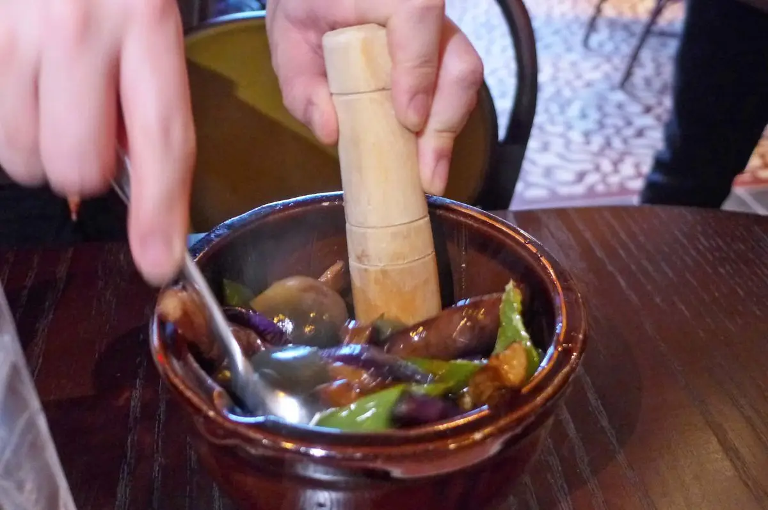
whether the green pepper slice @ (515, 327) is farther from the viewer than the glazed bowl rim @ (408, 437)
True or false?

true

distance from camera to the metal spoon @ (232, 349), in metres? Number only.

0.429

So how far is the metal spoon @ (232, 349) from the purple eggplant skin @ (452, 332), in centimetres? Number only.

9.2

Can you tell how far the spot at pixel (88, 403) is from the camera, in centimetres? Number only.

50.9

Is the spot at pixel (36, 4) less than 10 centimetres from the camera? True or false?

false

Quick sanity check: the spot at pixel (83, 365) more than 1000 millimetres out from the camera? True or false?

false

